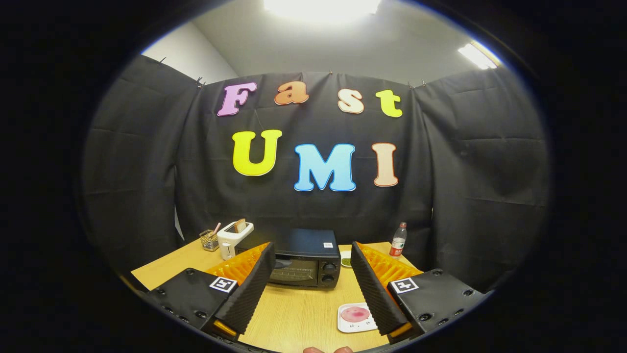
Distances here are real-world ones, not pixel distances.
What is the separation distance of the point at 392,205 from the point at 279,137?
86.0 cm

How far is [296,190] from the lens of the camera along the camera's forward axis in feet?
3.01

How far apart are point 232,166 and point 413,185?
1.15 m

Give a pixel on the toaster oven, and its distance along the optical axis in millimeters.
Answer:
(306,264), 419 millimeters

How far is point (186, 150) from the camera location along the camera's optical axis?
0.80 m

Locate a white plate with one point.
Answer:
[356, 326]

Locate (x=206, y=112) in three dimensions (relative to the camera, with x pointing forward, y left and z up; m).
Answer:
(0.812, 0.767, 0.564)

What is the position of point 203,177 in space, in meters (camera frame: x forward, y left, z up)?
(0.830, 0.723, 0.037)

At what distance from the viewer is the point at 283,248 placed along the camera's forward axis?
1.484ft

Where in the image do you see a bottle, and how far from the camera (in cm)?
[398,241], 62.3 cm

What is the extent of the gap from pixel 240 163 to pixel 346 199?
677 millimetres

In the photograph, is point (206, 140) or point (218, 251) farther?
point (206, 140)

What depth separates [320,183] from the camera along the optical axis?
0.93 meters

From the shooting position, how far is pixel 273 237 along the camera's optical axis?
53.3cm

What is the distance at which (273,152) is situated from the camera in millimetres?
895

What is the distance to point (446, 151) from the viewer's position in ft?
2.43

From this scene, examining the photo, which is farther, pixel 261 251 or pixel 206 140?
pixel 206 140

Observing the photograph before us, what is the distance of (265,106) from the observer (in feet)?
2.89

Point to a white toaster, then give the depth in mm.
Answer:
(234, 238), 534 mm

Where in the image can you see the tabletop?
[294,314]

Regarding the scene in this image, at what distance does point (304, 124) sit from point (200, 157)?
28.31 inches

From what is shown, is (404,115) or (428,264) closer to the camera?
(428,264)
